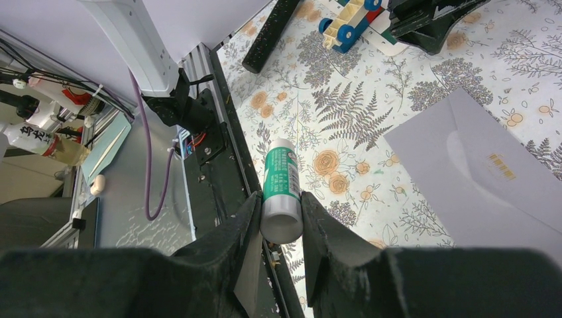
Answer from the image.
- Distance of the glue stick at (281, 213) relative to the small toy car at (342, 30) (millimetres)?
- Looks like 398 mm.
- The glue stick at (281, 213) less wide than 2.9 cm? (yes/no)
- Yes.
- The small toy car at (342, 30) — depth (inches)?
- Looks like 17.3 in.
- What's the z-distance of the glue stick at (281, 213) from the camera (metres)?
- The camera is 0.123 m from the glue stick at (281, 213).
